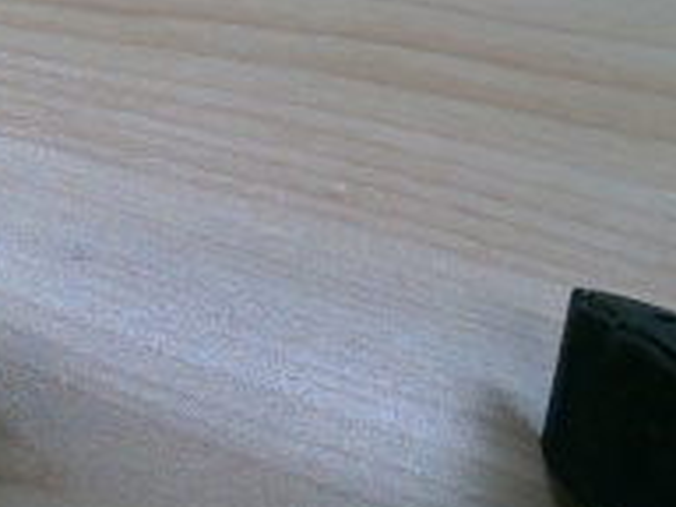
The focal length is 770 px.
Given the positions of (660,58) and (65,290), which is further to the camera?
(660,58)

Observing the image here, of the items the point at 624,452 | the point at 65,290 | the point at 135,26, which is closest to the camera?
the point at 624,452

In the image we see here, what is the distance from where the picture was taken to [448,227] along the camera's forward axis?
0.406 feet

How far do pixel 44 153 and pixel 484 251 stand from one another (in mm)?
71

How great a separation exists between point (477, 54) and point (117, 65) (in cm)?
6.3

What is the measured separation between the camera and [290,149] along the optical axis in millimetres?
127

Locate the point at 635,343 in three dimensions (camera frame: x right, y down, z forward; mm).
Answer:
(29, 9, 82)

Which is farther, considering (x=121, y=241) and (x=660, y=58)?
(x=660, y=58)

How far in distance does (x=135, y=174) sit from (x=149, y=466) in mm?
47

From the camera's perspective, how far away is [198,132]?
12.6cm

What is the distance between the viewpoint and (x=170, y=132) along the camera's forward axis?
125 mm

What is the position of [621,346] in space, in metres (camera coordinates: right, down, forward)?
(0.028, 0.010, 0.084)

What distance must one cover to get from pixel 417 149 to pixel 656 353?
6.0 cm

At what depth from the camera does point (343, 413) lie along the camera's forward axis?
0.105m

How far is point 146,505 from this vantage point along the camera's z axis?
93mm

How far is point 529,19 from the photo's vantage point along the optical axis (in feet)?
0.495

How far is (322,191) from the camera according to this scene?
123 mm

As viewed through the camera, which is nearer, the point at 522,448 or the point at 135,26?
the point at 522,448

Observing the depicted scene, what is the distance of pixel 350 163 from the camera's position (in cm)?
12.7

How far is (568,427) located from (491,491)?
0.017 m

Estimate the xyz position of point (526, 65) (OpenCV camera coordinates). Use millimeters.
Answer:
(32, -33, 145)

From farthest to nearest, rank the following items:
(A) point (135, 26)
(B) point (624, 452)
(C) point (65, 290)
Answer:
(A) point (135, 26) → (C) point (65, 290) → (B) point (624, 452)

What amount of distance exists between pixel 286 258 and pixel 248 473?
3.3cm
